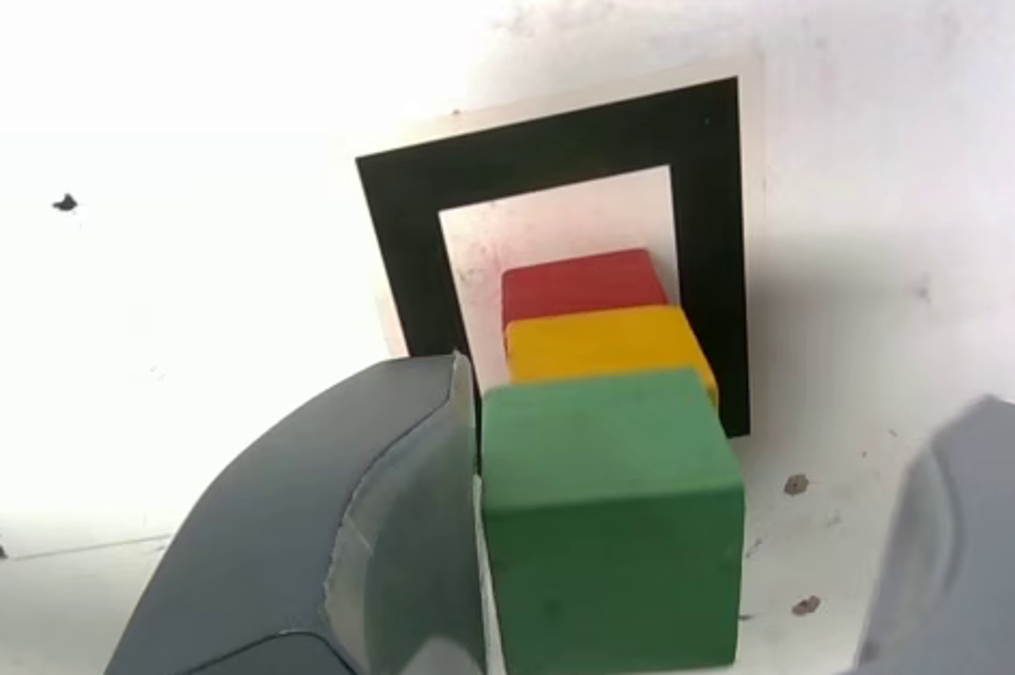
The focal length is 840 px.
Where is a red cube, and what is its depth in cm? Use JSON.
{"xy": [603, 280], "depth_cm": 21.6}
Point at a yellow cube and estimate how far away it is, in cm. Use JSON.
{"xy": [650, 338], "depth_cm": 18.6}
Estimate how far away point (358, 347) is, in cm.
24.7
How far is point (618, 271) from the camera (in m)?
0.218
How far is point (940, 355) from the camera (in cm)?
24.4
